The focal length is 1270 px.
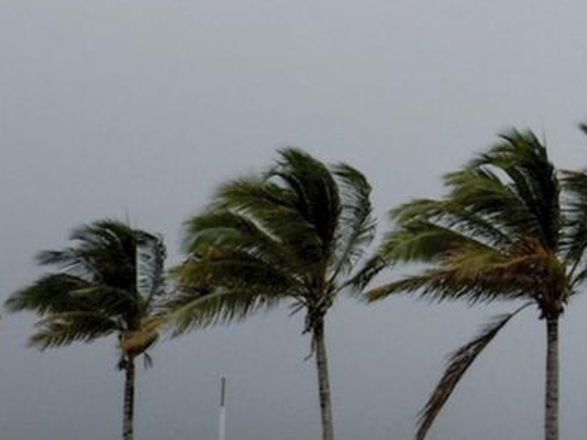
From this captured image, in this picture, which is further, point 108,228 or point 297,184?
point 108,228

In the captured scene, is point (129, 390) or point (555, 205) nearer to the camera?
point (555, 205)

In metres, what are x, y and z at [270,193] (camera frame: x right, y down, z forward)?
(-0.42, -0.49, 23.54)

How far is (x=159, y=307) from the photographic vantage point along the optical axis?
25.6 metres

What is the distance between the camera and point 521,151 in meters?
19.7

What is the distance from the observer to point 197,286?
2453cm

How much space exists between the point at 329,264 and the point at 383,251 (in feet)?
7.87

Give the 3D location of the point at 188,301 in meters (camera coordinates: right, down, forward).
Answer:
(-1.97, 1.54, 24.49)

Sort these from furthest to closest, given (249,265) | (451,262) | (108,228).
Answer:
1. (108,228)
2. (249,265)
3. (451,262)

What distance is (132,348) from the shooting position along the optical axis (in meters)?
28.4

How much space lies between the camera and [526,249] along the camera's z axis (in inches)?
743

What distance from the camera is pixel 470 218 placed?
2032 cm

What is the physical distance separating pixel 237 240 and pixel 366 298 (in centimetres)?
289

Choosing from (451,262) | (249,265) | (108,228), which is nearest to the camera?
(451,262)

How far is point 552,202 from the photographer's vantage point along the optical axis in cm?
1983

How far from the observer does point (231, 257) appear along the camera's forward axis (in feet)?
77.1

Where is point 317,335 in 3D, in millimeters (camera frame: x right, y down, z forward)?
(468, 2186, 24184)

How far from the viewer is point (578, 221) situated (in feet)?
65.3

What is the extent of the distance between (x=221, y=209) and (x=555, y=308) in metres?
7.17

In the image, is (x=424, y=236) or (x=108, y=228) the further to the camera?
(x=108, y=228)

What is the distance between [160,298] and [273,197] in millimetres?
6972

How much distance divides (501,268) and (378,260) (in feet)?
17.7

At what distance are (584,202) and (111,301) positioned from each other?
1360cm
